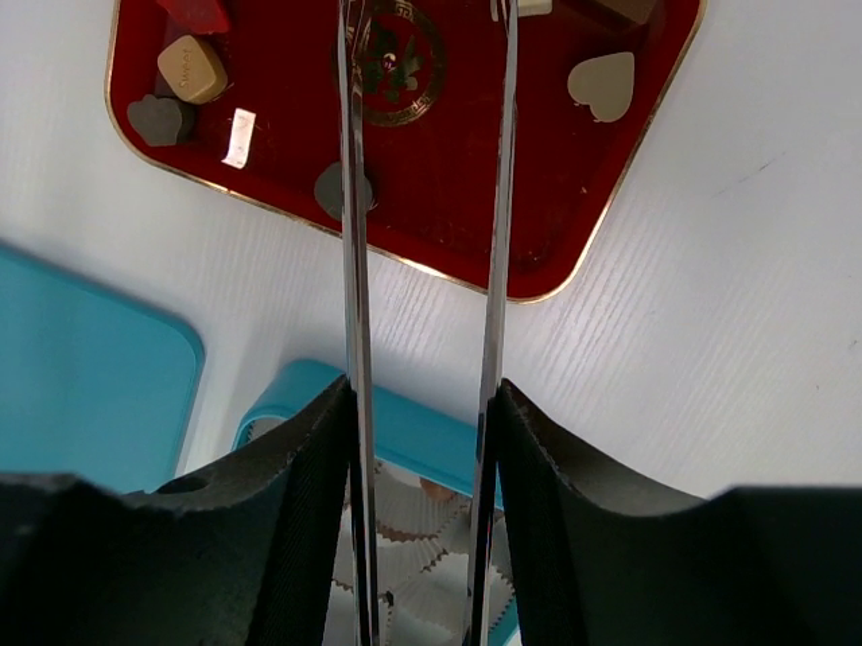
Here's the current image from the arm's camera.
Relative to the hand, does the pale heart fall on the left or right?
right
what depth is the pale heart at
[cm] Roughly is fine.
about 23 cm
So how far away from us is the red tray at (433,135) in this picture in cm? Roughly is fine.
about 26 cm
